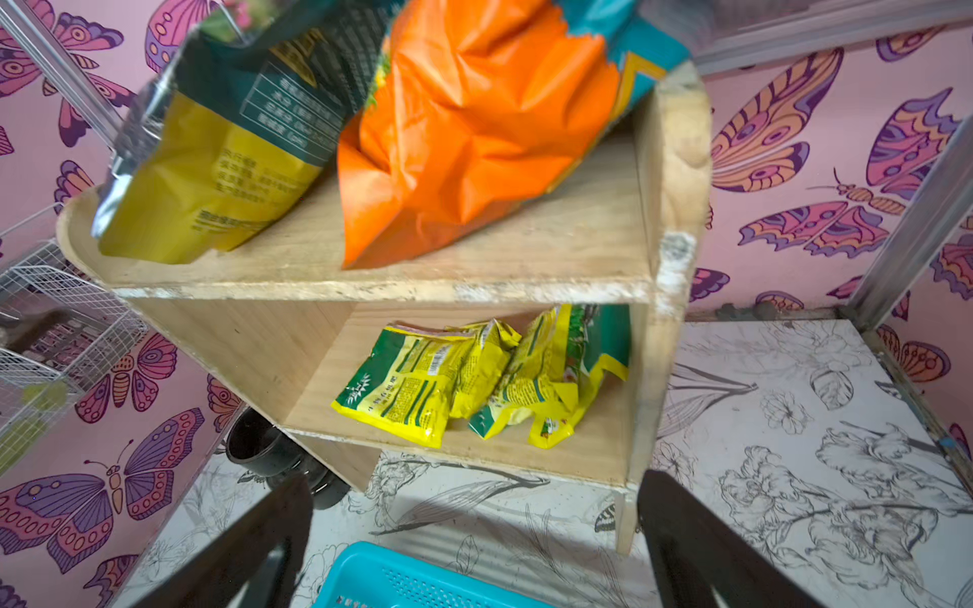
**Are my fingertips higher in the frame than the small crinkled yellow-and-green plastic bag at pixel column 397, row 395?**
No.

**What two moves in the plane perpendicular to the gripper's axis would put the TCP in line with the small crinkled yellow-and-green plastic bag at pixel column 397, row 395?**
Left 88 mm, down 160 mm.

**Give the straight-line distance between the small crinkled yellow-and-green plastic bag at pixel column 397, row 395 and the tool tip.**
284 mm.

